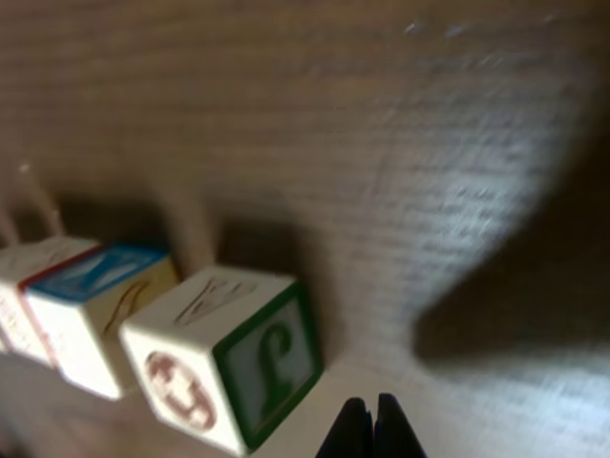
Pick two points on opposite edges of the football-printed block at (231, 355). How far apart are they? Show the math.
True span ≈ 4.1 cm
Edges: (184, 282), (277, 425)
Apparent span = √((277 − 184)² + (425 − 282)²) = 171 px
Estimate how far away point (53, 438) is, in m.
0.321
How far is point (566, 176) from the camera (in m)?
0.070
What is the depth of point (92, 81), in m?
0.119
